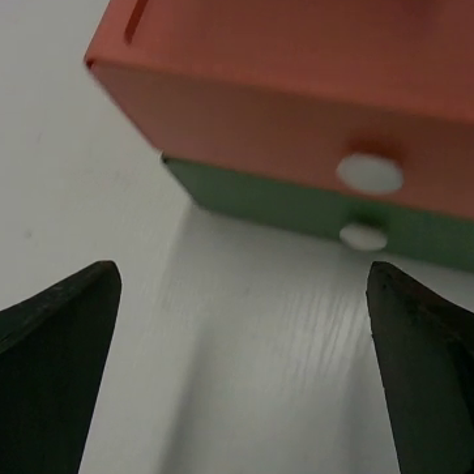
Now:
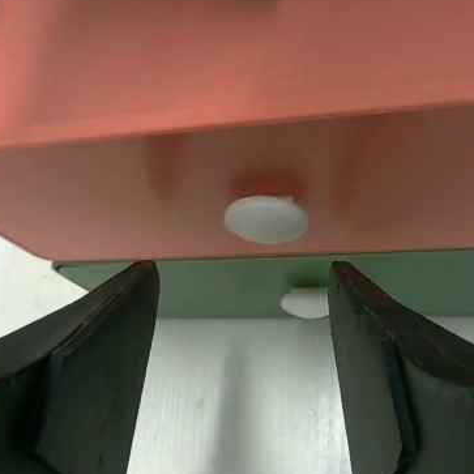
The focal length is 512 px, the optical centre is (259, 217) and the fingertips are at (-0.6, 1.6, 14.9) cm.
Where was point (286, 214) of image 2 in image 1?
[388, 174]
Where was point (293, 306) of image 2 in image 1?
[348, 235]
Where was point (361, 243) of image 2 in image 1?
[432, 205]
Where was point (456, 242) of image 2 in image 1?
out of view
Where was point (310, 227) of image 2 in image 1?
[402, 187]
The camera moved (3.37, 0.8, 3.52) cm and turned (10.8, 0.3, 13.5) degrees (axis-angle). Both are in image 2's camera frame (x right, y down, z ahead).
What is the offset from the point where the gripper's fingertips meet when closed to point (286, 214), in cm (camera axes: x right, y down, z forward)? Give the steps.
In image 1: (388, 174)
Lens distortion: small
Corrected for the turn = (388, 174) rotated by (-10.8, -0.3, -13.5) degrees = (383, 241)
Parallax in x = 383 - 286 = 97 px
Pixels from centre = 383 - 259 = 124 px
Depth = (focal length · move right - pixels from centre · move ahead) / parallax = (512 · 3.37 - 124 · 3.52) / 97 = (1725.44 - 436.48) / 97 = 1288.96 / 97 = 13.3 cm
Right of the camera = (x - centre x) · depth / focal length = (286 - 259) · 13.3 / 512 = 0.7 cm
Down from the camera = (y - centre y) · depth / focal length = (214 - 217) · 13.3 / 512 = -0.1 cm
Offset = (right, down, depth) - fingertips = (0.7, -0.1, 13.3) - (-0.6, 1.6, 14.9) = (1.3, -1.7, -1.6) cm
Would closing now pinch that exact spot? no
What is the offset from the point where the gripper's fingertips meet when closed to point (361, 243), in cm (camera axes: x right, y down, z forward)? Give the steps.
In image 1: (432, 205)
Lens distortion: small
Corrected for the turn = (432, 205) rotated by (-10.8, -0.3, -13.5) degrees = (434, 261)
Parallax in x = 434 - 361 = 73 px
Pixels from centre = 434 - 259 = 175 px
Depth = (focal length · move right - pixels from centre · move ahead) / parallax = (512 · 3.37 - 175 · 3.52) / 73 = (1725.44 - 616) / 73 = 1109.44 / 73 = 15.2 cm
Right of the camera = (x - centre x) · depth / focal length = (361 - 259) · 15.2 / 512 = 3.0 cm
Down from the camera = (y - centre y) · depth / focal length = (243 - 217) · 15.2 / 512 = 0.8 cm
Offset = (right, down, depth) - fingertips = (3.0, 0.8, 15.2) - (-0.6, 1.6, 14.9) = (3.6, -0.8, 0.3) cm
Would closing now pinch that exact spot? maybe
